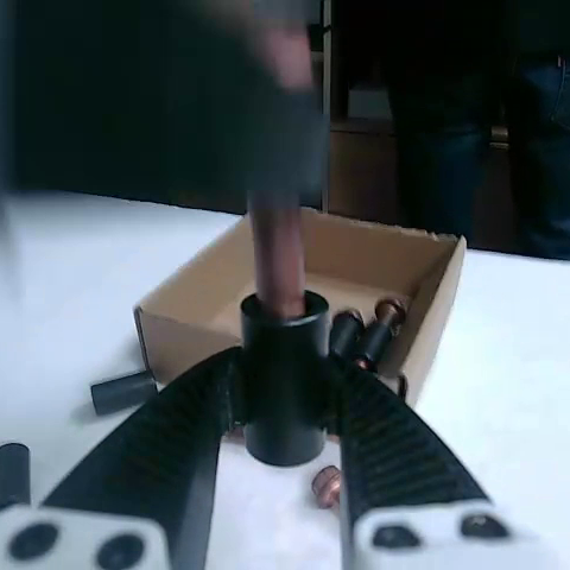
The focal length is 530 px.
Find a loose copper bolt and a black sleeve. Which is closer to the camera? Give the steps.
Loose copper bolt: pixel (328, 483), depth ≈ 24.0 cm
Black sleeve: pixel (286, 379), depth ≈ 12.3 cm
Comparison: 12.3 < 24.0
Closer to the camera: black sleeve
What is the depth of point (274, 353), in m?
0.120
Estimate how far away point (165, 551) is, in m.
0.073
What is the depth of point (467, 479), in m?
0.090
